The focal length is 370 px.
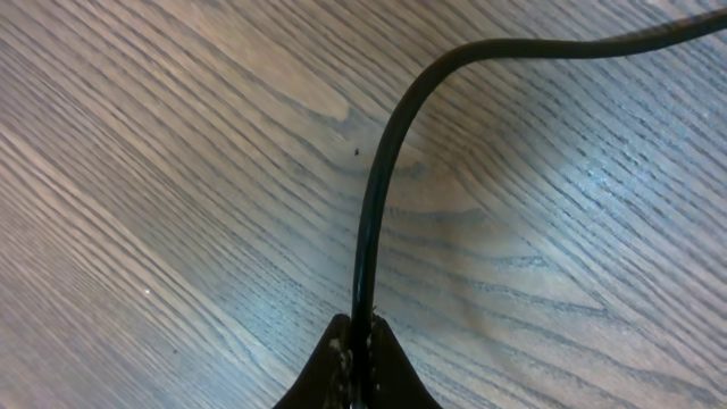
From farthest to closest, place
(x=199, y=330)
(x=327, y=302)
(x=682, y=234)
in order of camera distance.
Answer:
1. (x=199, y=330)
2. (x=327, y=302)
3. (x=682, y=234)

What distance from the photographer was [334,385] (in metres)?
0.06

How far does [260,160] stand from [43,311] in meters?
0.18

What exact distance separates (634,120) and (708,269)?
62 millimetres

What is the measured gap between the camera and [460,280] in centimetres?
15.8

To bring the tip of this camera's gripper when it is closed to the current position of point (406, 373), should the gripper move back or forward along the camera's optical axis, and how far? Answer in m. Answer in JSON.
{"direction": "back", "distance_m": 0.031}

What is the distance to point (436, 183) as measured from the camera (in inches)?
6.02

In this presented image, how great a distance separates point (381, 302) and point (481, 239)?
0.05 metres

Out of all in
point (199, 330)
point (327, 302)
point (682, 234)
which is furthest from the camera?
point (199, 330)

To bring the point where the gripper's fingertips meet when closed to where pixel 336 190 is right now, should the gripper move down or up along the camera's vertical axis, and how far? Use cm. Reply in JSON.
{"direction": "up", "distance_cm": 4.0}

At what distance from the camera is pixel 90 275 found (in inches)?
8.12

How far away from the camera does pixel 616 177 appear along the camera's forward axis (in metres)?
0.14

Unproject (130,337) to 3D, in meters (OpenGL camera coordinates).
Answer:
(-0.133, -0.075, -0.207)

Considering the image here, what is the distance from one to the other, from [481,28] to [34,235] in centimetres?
25.9

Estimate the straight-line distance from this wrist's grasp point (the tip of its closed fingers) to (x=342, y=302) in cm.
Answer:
7.9

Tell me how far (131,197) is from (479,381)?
193 millimetres

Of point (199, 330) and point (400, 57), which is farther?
point (199, 330)

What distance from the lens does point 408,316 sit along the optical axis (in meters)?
0.17

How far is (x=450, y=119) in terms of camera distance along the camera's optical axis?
0.15 metres

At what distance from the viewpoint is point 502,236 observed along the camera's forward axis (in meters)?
0.15

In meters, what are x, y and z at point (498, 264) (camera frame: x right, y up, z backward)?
(0.055, -0.025, -0.153)

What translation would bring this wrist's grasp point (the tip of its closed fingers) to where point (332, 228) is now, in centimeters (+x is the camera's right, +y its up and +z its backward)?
(-1.4, 2.3, -7.2)

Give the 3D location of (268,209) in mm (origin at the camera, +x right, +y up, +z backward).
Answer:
(-45, -2, -173)

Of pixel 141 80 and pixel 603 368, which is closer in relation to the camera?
pixel 603 368

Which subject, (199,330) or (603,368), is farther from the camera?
(199,330)

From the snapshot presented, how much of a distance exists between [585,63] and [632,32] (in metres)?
0.02

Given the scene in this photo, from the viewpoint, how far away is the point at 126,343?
8.22 inches
